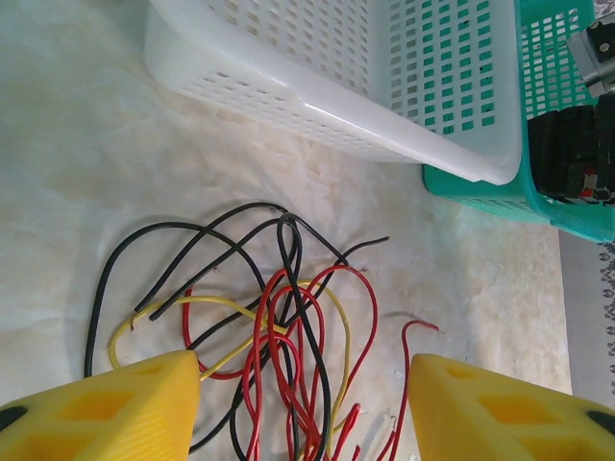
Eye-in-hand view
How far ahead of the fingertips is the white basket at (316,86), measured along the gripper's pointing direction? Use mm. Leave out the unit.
80

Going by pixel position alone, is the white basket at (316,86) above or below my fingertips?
above

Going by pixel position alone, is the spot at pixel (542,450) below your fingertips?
yes

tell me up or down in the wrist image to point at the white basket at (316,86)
up

